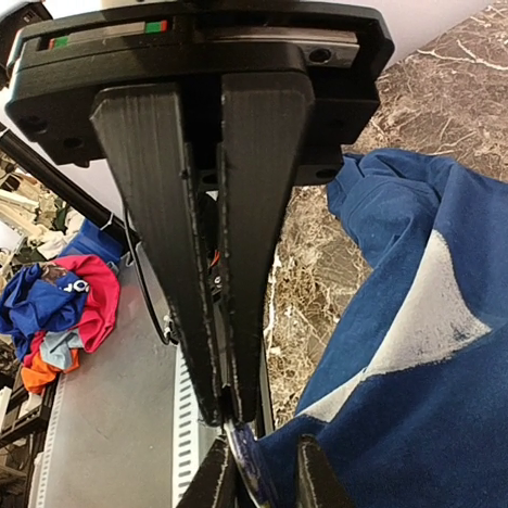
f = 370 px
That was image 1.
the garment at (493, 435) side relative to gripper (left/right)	right
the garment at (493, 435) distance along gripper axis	22 mm
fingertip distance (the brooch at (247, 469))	20 mm
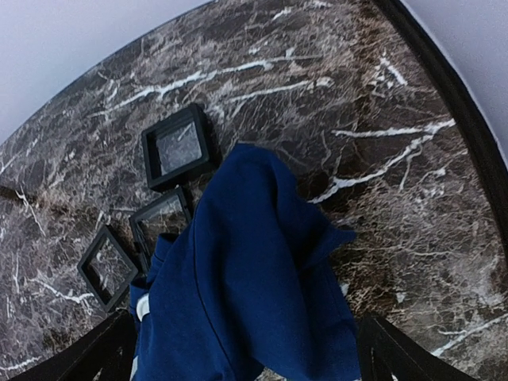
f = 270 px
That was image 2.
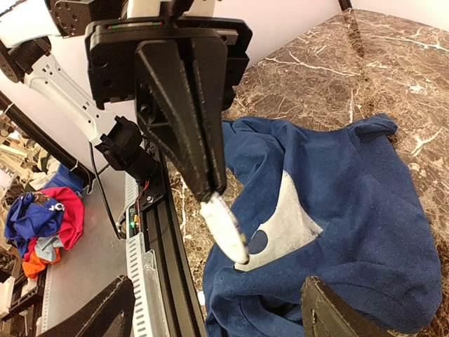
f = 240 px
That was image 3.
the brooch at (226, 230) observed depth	106 mm
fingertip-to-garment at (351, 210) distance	199 mm
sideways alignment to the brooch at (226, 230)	right: 3 mm
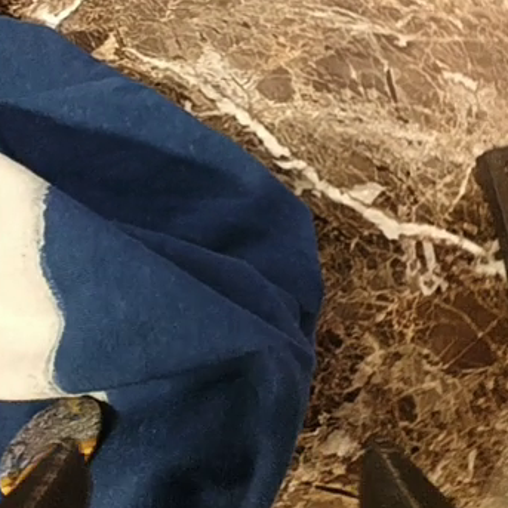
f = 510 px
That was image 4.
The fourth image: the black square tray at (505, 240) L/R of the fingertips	right
